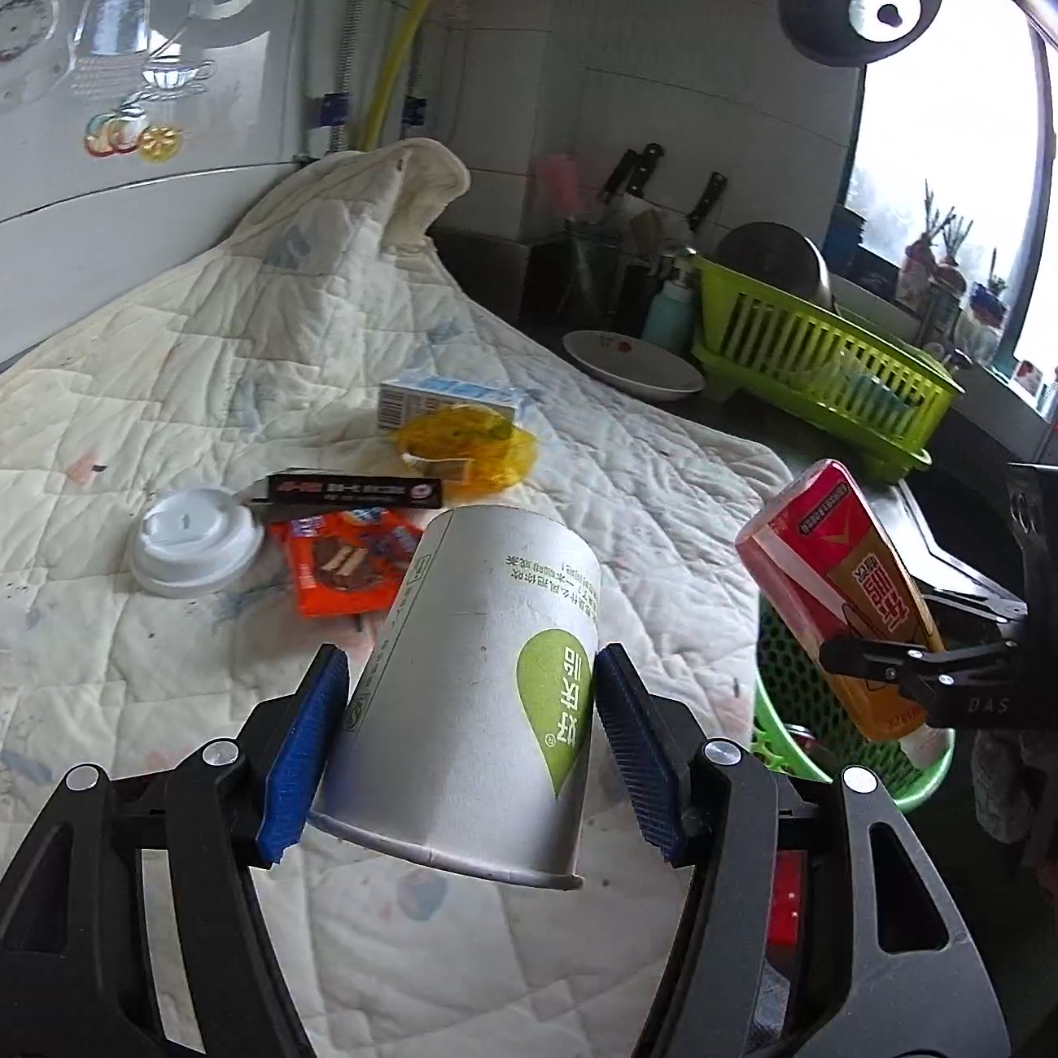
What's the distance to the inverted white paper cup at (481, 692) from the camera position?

Approx. 9.1cm

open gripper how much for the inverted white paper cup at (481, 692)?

Approx. 4.9cm

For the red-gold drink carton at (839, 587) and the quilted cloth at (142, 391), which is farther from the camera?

The quilted cloth

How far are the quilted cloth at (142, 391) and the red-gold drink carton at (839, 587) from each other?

Approx. 48.1cm

